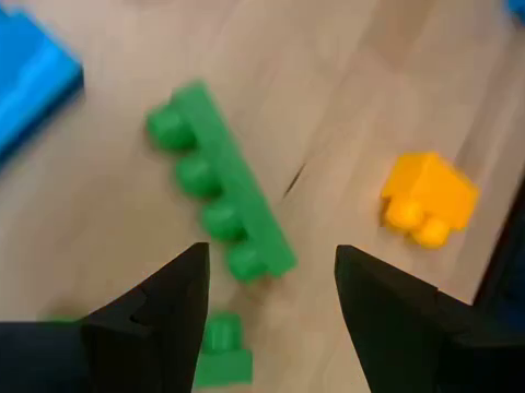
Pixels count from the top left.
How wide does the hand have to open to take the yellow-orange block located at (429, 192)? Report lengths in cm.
6.9 centimetres
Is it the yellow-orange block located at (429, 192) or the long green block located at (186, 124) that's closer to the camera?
the long green block
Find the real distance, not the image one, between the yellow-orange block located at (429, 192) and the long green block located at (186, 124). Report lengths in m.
0.186 metres
